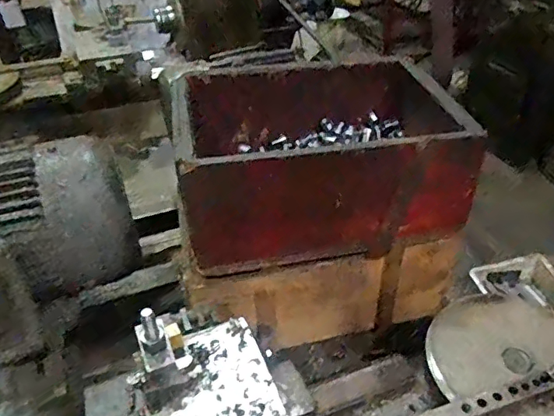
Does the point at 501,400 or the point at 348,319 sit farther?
the point at 348,319

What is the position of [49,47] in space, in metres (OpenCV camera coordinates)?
(-1.106, -0.780, 2.593)

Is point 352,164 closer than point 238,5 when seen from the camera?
Yes

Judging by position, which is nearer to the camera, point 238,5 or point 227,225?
point 227,225

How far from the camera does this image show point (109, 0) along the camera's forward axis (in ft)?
8.580

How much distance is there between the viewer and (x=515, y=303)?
0.612 m

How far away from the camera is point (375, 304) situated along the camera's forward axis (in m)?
0.719

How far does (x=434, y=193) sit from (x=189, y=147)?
11.72 inches

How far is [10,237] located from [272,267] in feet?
0.964

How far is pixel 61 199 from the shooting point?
1.975ft

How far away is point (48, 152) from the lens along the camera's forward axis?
62.9 cm

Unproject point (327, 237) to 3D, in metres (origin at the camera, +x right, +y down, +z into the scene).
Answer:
(0.063, 0.036, 0.632)

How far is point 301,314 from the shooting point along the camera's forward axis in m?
0.698

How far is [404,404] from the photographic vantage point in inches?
21.63

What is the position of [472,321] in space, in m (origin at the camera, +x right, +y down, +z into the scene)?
(0.229, 0.132, 0.596)

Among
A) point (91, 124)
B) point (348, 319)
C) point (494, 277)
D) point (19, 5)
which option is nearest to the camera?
point (348, 319)

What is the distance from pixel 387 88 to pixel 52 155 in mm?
462

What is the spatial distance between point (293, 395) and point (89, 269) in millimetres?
291

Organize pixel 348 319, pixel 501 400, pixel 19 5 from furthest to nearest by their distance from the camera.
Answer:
pixel 19 5 → pixel 348 319 → pixel 501 400

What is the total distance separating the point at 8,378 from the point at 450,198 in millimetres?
566

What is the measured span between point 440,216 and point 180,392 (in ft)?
1.213

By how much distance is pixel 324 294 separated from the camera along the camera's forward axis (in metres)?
0.690

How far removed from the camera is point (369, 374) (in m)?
0.558
